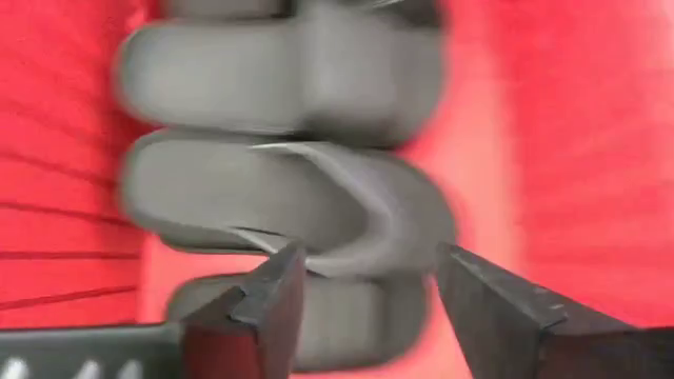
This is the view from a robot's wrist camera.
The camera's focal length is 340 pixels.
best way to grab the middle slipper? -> Pinch it gently by the strap
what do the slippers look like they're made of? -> They look like soft foam or rubber.
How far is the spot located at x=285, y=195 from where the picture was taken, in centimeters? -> 28.0
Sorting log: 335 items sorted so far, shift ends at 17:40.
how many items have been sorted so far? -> 335 items
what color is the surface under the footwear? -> It's a bright red surface.
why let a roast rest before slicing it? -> Resting helps the meat hold on to its juices when you cut it.
